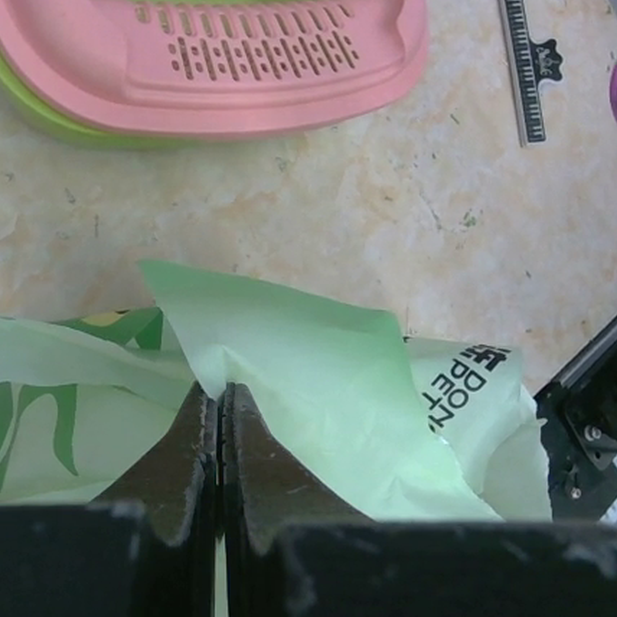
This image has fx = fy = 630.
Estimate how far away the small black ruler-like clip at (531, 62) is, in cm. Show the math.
True size ≈ 4.8 cm
Edge pixels: (510, 66), (563, 58)
Size in pixels = √((563 − 510)² + (66 − 58)²) = 54 px
Distance = focal length × true size ÷ size in pixels = 630 × 4.8 ÷ 54 = 56.0 cm
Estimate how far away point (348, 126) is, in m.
0.47
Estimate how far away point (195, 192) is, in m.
0.42
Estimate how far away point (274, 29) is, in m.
0.34
